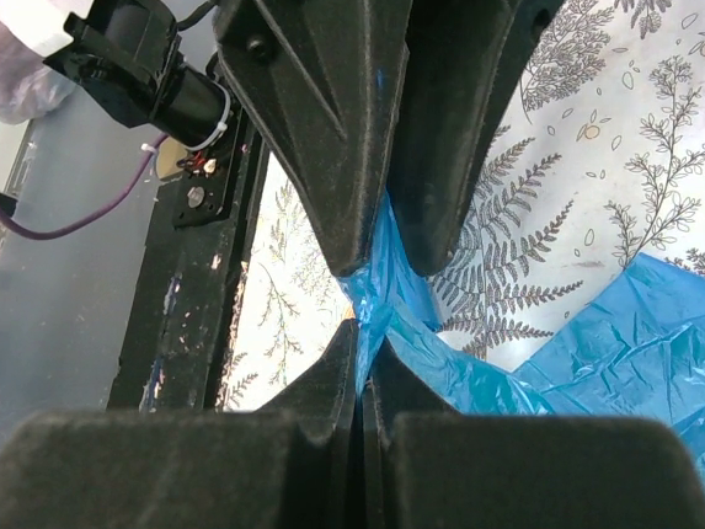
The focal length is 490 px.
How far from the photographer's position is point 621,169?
23.2 cm

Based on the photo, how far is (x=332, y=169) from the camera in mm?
127

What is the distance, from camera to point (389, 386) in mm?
92

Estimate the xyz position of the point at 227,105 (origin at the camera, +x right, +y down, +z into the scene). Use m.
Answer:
(-0.111, -0.141, 0.432)

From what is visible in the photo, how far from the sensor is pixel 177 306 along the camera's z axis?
1.342ft

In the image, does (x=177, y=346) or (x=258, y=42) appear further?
(x=177, y=346)

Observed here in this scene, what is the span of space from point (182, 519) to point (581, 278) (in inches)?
9.07

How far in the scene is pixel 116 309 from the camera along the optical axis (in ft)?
1.515

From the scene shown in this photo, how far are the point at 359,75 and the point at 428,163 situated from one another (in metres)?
0.042

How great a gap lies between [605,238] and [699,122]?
6.8cm

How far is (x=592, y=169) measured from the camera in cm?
24.1

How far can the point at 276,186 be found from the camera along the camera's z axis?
0.381m

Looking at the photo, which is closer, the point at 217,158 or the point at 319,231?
the point at 319,231

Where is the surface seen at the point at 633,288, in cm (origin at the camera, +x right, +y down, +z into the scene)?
(12.4, 1.1, 20.8)

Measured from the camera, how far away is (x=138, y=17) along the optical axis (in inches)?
13.80

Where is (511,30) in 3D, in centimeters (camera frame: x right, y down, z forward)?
(4.3, -6.3, 12.8)

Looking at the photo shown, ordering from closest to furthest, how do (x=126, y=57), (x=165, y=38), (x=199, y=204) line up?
(x=126, y=57) → (x=165, y=38) → (x=199, y=204)

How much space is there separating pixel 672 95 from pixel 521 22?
14.9cm

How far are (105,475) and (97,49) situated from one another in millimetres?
374

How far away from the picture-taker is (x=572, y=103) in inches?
10.18

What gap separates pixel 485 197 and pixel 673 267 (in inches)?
3.98

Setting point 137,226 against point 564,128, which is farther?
point 137,226

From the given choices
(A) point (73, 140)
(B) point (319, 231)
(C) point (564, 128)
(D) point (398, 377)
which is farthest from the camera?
(A) point (73, 140)
